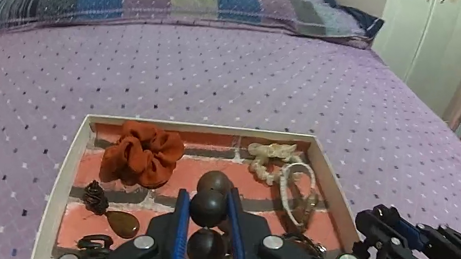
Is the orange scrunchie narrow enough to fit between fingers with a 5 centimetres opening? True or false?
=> False
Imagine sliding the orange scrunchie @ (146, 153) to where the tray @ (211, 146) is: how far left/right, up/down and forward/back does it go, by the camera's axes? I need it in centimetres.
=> right: 7.6, up: 0.4 and forward: 7.1
